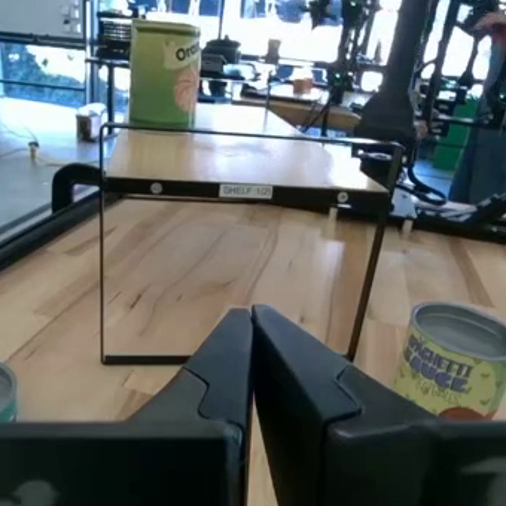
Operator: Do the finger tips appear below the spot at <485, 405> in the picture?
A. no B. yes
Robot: A
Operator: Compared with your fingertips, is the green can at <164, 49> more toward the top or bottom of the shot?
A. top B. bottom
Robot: A
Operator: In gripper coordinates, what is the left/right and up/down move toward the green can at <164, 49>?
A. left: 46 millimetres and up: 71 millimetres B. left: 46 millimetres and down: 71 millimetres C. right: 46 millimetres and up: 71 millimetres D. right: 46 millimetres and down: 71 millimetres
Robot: A
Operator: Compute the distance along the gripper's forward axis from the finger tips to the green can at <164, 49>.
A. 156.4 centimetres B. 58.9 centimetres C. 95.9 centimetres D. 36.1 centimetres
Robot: D
